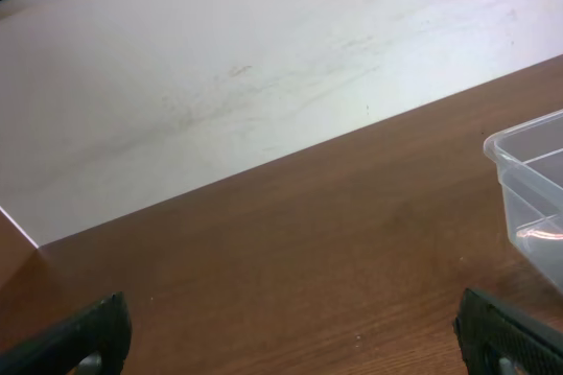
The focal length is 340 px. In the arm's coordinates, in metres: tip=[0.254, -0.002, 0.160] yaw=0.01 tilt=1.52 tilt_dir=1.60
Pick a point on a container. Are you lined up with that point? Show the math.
Container: pixel (561, 155)
Where the gripper would land, going straight down: below the image
Offset right in the image ≈ 0.195 m
Offset up in the image ≈ 0.191 m
Image right, in the arm's axes = (cos(yaw), sin(yaw)) = (cos(0.01), sin(0.01)) = (1.000, 0.010)
Image up, in the arm's axes = (-sin(yaw), cos(yaw)) = (-0.010, 1.000)
Move = offset right × image right + offset up × image up = 0.195 × (1.000, 0.010) + 0.191 × (-0.010, 1.000) = (0.193, 0.193) m
New position = tip + move = (0.254, -0.002) + (0.193, 0.193) = (0.447, 0.191) m
Distance to move = √(0.193² + 0.193²) = 0.273 m
Lined up (within 0.02 m)? 0.273 ≥ 0.02, so no
